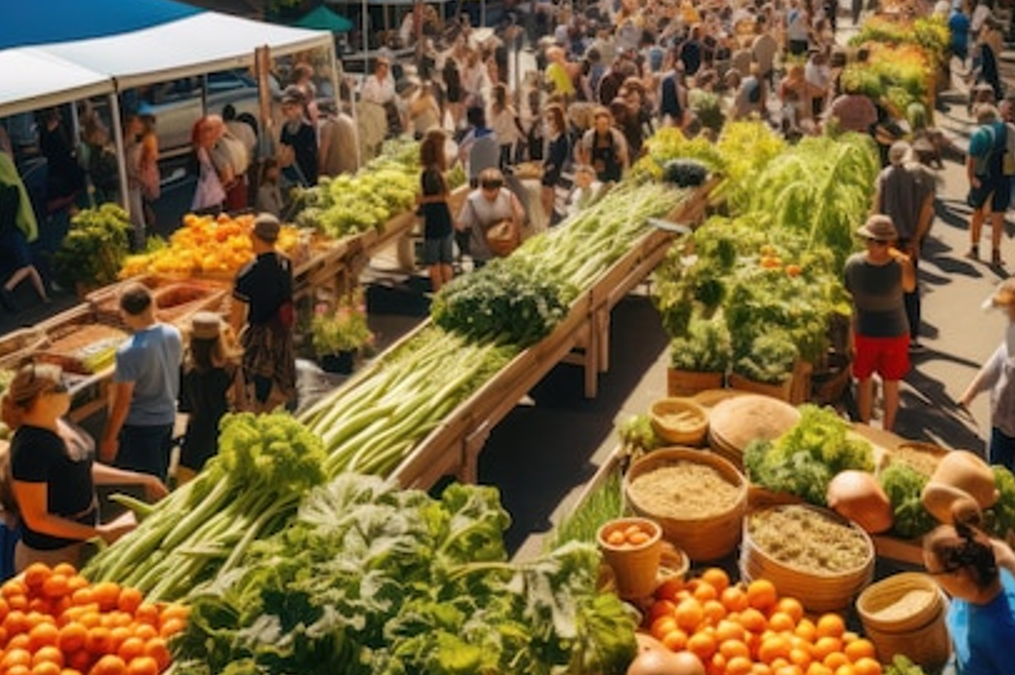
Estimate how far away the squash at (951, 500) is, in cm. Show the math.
Edges: (920, 498), (982, 513)
True span ≈ 32.4 cm
Apparent span = √((982 - 920)² + (513 - 498)²) = 64 px
Focal length ≈ 1070 px
Distance from the camera = focal length × true span / apparent span = 1070 × 32.4 / 64 = 541.7 cm
